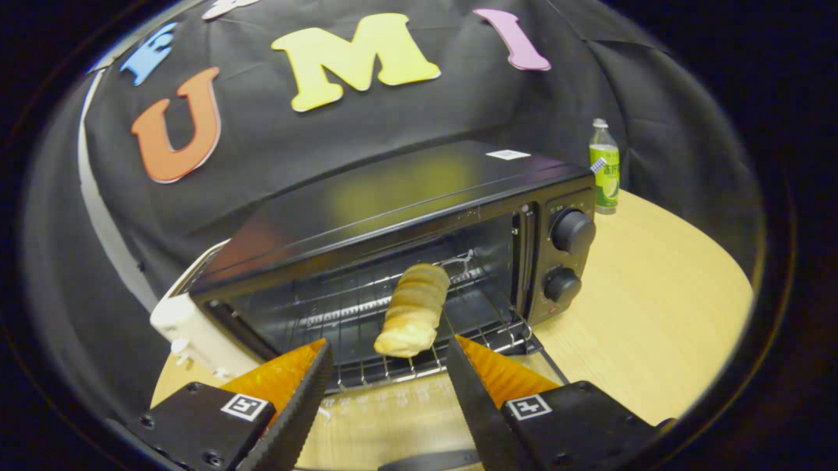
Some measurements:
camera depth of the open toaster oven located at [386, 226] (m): 0.13
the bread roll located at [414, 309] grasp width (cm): 4
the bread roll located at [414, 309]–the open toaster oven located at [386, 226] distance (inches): 3
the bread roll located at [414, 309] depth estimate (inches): 7
